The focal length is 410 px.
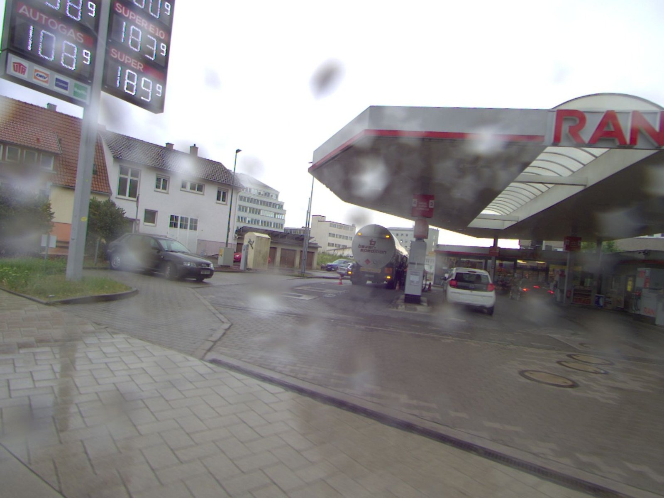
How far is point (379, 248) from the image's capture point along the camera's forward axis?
22.0m

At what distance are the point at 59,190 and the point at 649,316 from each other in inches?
1381

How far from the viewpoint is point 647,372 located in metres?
7.44

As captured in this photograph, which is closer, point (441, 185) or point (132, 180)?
point (441, 185)

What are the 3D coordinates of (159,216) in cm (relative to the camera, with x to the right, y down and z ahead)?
(-1477, -262, 3489)

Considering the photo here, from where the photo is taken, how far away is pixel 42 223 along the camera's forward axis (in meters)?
13.6

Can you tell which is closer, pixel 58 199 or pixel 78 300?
pixel 78 300

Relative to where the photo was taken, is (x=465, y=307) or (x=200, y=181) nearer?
(x=465, y=307)

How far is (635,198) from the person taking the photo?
15.3 metres

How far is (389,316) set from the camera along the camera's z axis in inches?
445

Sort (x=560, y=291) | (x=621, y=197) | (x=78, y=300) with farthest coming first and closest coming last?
(x=560, y=291) → (x=621, y=197) → (x=78, y=300)

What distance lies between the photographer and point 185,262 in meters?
13.9

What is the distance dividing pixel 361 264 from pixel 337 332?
14522 millimetres

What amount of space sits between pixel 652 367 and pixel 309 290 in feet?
36.5

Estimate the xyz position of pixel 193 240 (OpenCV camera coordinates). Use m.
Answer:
(-12.66, -0.76, 37.37)

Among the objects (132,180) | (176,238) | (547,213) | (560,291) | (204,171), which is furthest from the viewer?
(204,171)

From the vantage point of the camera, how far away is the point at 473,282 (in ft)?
45.7

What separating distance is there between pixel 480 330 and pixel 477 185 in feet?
24.5

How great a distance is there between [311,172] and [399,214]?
37.7 ft

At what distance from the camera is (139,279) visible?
13.1m

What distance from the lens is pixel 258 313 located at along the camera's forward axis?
910 centimetres

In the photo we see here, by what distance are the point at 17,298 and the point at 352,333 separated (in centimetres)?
601

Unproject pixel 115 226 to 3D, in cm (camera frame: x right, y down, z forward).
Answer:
(-893, -89, 1684)
